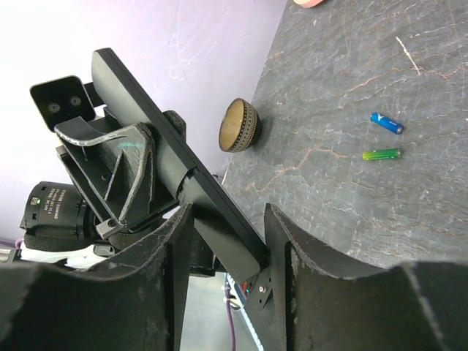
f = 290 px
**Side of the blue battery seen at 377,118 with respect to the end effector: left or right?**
The blue battery seen at 377,118? right.

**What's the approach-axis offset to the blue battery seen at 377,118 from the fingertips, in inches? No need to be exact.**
Estimated 7 inches.

